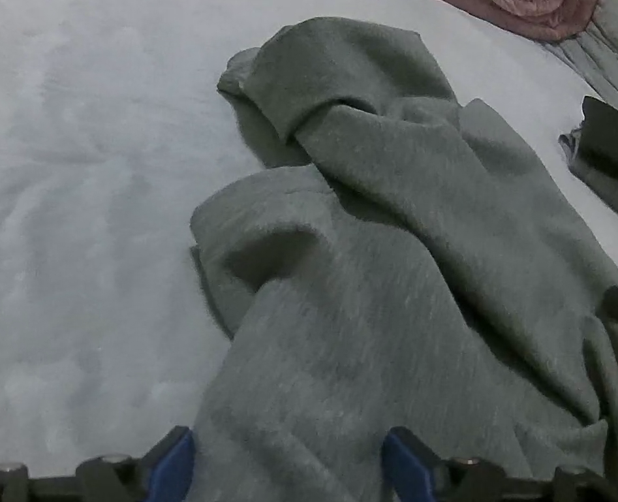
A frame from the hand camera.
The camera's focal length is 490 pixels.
Is pixel (160, 117) at less than 160 millimetres from the camera?
Answer:
No
Find the depth of pixel (194, 415).
Answer:
Looks like 154 millimetres.
What depth would a depth sensor at the camera report for pixel (355, 441)?
Answer:
Somewhere near 145 millimetres.
how far away is pixel (170, 312) from pixel (160, 117)
Answer:
That's roughly 130 millimetres.
